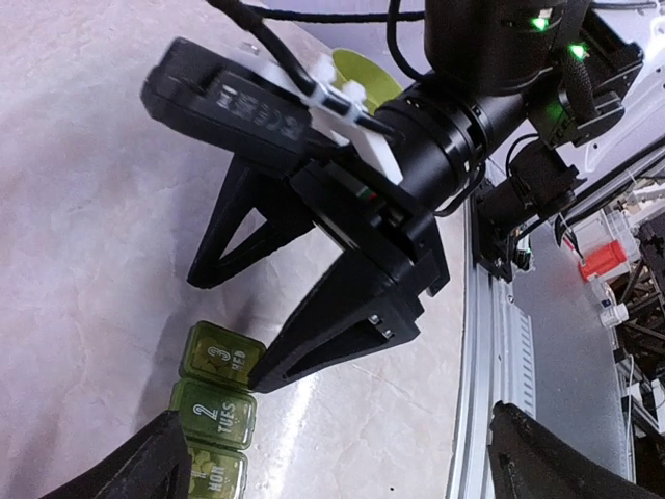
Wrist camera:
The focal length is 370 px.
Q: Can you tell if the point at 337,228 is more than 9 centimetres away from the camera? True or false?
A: True
